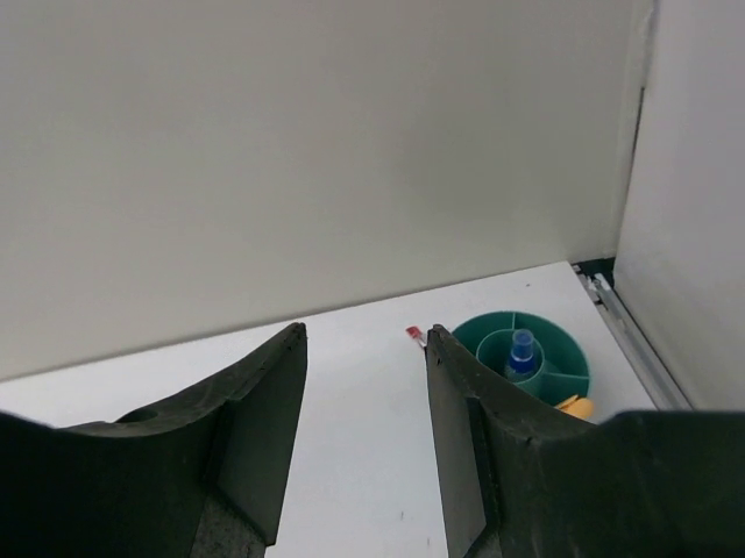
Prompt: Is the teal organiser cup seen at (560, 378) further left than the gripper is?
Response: no

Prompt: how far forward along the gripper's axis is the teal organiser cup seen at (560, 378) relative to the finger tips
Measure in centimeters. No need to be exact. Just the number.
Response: 13

